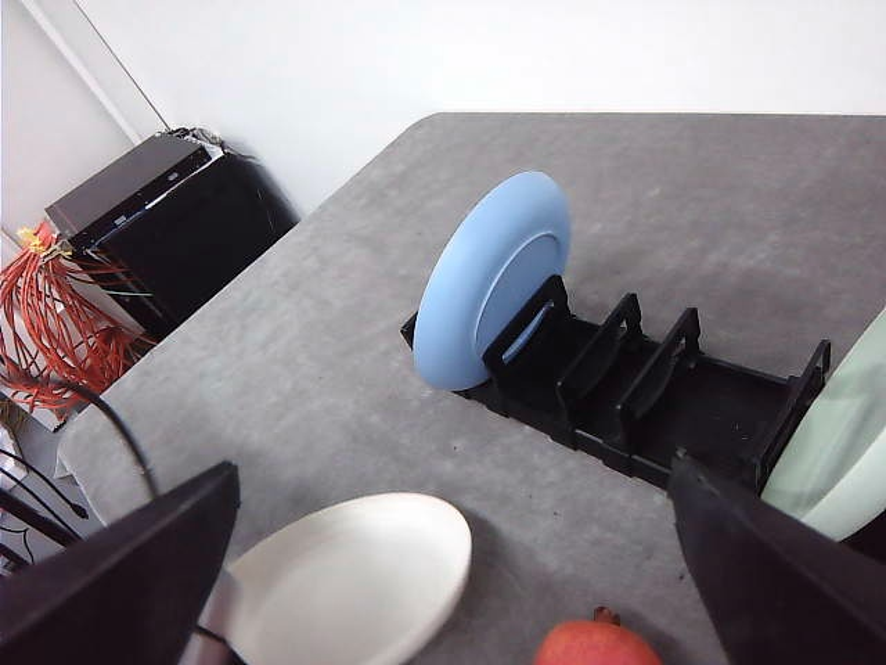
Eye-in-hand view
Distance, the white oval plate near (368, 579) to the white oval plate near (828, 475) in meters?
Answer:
0.320
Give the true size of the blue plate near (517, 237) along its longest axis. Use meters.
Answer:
0.184
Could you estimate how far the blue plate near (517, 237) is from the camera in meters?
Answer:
0.468
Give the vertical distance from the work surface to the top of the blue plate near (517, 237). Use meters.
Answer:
0.186
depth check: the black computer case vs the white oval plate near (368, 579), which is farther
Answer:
black computer case
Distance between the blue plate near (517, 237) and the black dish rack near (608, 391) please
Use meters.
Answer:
0.153
